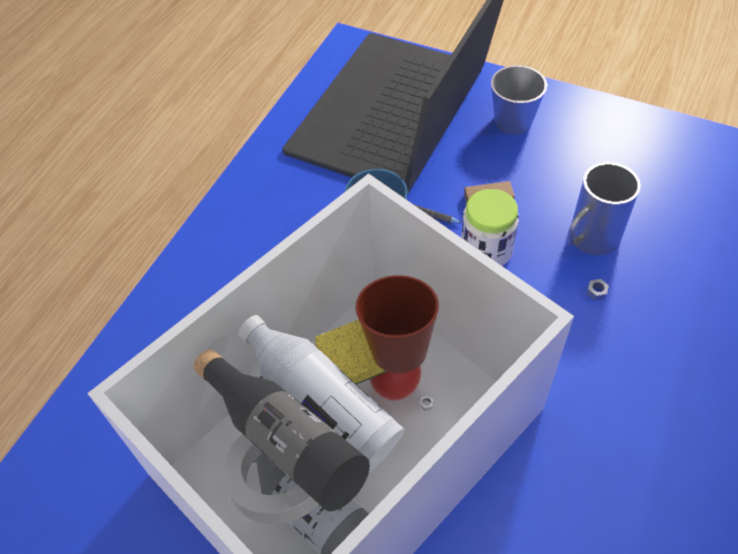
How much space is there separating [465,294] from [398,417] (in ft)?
0.61

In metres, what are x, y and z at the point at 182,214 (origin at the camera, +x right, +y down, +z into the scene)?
(-0.510, -0.172, 2.105)

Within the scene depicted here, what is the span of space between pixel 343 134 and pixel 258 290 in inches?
18.49

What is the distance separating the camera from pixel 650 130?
1250 mm

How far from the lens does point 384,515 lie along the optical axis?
0.68 meters

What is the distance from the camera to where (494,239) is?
3.408 feet

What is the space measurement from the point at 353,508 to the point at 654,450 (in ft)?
1.25

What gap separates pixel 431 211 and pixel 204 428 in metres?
0.46

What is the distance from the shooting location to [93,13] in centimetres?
265.0

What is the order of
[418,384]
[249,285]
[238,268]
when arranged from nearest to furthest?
[249,285] → [418,384] → [238,268]

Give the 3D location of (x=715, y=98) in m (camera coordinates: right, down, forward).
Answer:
(1.047, -0.538, 2.283)

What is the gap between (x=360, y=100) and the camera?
1302 millimetres

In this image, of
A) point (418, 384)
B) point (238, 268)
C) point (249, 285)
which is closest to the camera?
point (249, 285)

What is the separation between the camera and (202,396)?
2.982 ft

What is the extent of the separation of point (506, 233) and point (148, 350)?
1.647ft

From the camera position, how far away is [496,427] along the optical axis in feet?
2.69

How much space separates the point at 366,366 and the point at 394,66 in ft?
2.18

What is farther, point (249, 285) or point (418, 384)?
point (418, 384)

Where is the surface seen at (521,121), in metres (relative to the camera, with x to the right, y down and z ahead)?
(0.247, -0.250, 1.227)

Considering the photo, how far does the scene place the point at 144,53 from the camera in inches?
98.93

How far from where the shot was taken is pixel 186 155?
2.23 m

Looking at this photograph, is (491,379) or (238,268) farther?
(238,268)

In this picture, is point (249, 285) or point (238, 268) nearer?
point (249, 285)
